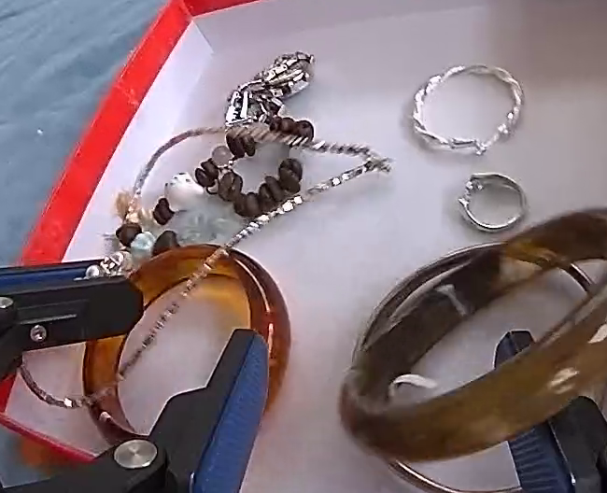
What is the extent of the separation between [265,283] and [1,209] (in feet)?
0.57

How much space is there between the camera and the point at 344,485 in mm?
139

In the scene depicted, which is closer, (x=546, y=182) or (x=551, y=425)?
(x=551, y=425)

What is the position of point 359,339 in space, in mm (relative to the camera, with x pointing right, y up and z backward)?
(15, -26, -157)

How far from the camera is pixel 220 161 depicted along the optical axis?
222mm

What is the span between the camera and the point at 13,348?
0.13 meters

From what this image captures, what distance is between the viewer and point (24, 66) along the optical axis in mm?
369

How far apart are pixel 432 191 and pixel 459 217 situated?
1.4cm

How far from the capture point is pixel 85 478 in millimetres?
74

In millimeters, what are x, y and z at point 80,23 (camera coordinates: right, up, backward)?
(-165, 155, -371)

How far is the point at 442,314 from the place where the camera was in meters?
0.14

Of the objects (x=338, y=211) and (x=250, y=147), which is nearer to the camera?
(x=338, y=211)

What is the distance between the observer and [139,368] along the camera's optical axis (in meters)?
0.18

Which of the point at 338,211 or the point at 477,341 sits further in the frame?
the point at 338,211

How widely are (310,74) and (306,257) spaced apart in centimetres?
8.7

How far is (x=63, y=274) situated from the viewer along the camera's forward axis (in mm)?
168

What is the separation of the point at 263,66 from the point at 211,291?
0.370ft
